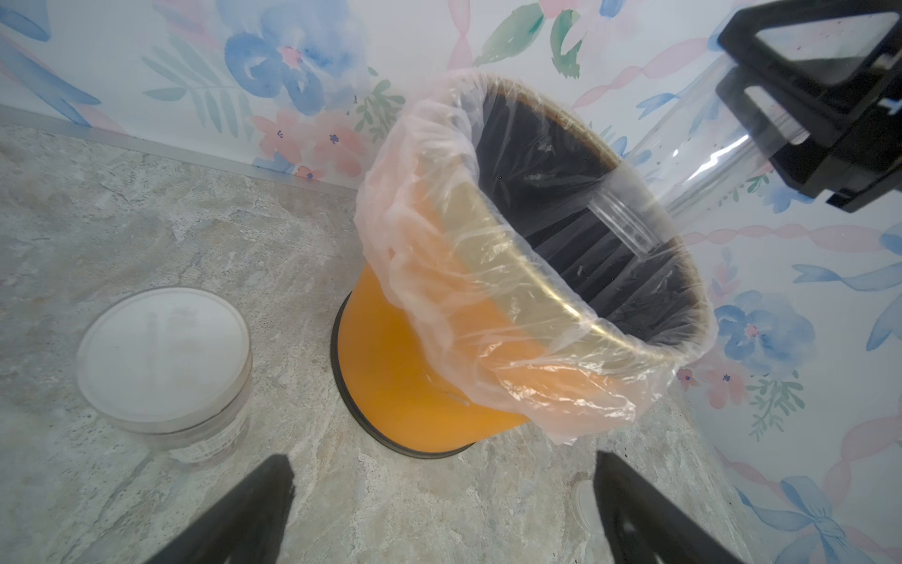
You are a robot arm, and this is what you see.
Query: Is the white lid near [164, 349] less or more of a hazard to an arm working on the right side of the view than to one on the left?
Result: less
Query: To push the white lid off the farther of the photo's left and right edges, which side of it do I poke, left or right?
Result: left
